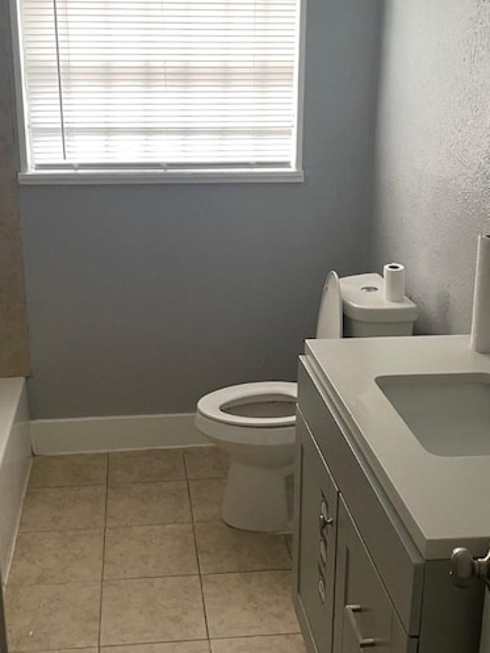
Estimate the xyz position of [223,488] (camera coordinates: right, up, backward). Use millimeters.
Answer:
(-83, -627, -3255)

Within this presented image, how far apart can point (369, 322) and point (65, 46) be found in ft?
5.07

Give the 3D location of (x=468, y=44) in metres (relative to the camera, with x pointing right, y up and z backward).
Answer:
(0.63, 0.79, -2.36)

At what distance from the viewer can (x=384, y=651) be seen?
1461 mm

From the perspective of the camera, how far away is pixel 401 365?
78.5 inches

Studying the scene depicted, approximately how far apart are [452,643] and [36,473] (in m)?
2.36

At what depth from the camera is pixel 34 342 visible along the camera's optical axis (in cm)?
338

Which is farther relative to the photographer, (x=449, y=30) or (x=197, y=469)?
(x=197, y=469)

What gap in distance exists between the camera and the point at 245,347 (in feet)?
11.5

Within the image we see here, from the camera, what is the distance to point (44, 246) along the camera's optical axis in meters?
3.28

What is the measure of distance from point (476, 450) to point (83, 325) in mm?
1908

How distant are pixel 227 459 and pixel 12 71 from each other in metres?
1.74

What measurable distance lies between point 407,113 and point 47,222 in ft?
4.65

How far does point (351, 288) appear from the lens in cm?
290

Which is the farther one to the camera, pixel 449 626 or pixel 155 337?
pixel 155 337

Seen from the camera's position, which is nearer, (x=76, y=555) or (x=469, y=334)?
(x=469, y=334)

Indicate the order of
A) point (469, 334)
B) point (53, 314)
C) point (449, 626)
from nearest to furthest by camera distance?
point (449, 626)
point (469, 334)
point (53, 314)

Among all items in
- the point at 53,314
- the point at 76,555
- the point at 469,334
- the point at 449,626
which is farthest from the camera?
the point at 53,314

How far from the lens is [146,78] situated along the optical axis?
319cm

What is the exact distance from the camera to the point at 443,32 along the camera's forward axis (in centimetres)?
255

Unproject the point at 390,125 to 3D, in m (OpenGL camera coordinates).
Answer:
(0.54, 0.74, -3.09)

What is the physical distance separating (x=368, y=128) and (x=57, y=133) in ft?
3.98

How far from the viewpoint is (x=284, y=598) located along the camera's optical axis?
260cm
